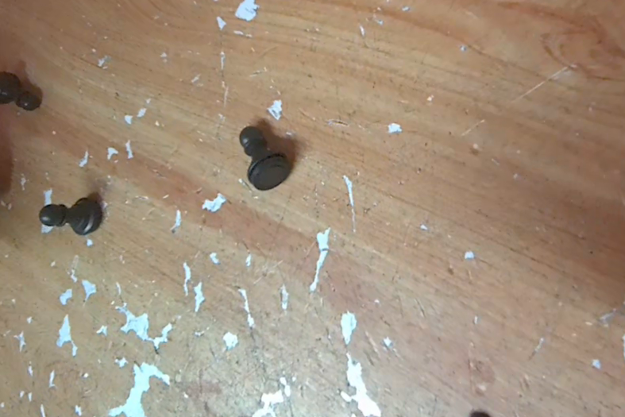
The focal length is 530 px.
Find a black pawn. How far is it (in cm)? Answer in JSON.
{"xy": [271, 164], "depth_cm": 19.6}
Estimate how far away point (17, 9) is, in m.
0.29
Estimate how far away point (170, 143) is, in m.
0.23
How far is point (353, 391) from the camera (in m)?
0.18
